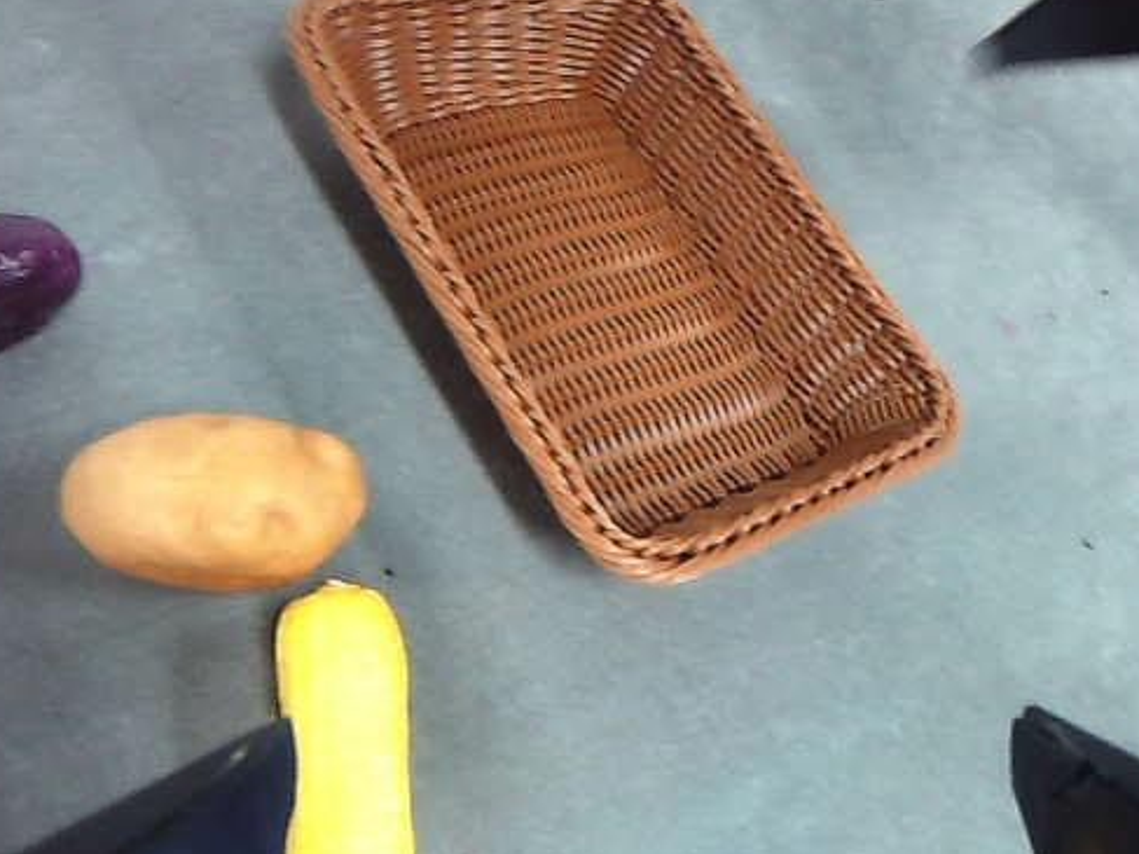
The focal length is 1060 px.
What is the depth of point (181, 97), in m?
0.481
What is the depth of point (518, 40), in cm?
51.5
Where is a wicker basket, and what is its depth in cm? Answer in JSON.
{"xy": [695, 361], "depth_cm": 50.1}
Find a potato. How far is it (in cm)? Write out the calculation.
Location: (202, 501)
Edge pixels: (214, 415), (214, 588)
Size in the image = 588 - 415 = 173 px
True size: about 5.8 cm
Depth = focal length * true size / size in the image = 1060 * 5.8 / 173 = 35.5 cm
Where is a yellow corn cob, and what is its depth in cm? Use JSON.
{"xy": [342, 653], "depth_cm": 34.8}
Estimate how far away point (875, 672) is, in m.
0.463
